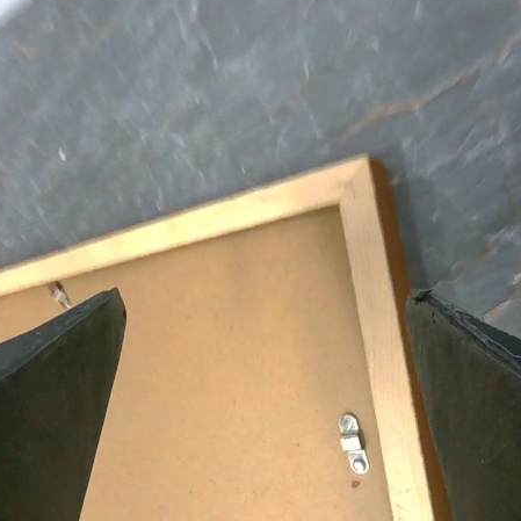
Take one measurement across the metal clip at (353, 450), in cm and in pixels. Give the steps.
True span ≈ 2.5 cm
Opposite edges: (344, 414), (360, 475)
Apparent span = √((360 − 344)² + (475 − 414)²) = 63 px
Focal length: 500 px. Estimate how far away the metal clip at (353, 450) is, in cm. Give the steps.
Distance = focal length × true span ÷ apparent span = 500 × 2.5 ÷ 63 = 19.8 cm
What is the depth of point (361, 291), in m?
0.196
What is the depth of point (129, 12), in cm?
29.6
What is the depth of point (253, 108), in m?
0.244
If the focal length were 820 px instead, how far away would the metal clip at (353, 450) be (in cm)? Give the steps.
Distance = focal length × true span ÷ apparent span = 820 × 2.5 ÷ 63 = 32.5 cm
